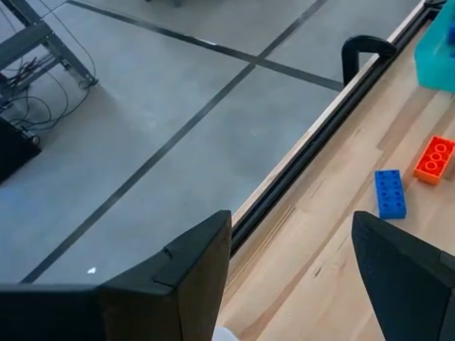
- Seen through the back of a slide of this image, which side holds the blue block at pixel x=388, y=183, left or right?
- left
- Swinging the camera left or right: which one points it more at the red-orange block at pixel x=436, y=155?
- right
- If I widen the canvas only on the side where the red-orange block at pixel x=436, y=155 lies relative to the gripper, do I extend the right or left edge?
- right
